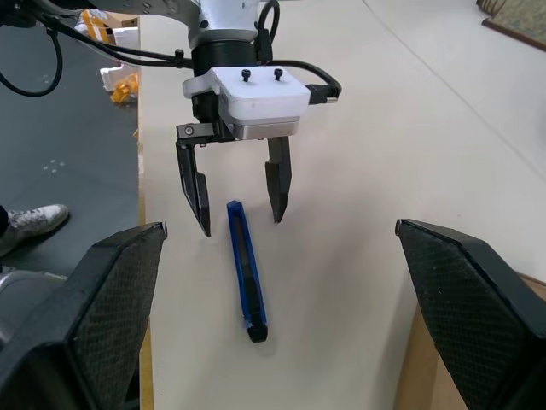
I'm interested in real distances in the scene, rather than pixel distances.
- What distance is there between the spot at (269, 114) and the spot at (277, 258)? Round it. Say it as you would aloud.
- Twelve centimetres
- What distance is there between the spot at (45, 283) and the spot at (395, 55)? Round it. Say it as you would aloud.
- Fifty-five centimetres
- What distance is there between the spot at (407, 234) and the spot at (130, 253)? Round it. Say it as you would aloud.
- Eight centimetres
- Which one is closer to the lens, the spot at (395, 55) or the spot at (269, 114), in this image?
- The spot at (269, 114)
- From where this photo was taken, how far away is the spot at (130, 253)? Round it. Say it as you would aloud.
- Seven centimetres
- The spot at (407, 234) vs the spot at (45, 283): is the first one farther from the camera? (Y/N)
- N
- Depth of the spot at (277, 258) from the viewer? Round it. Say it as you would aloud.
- Twenty-six centimetres
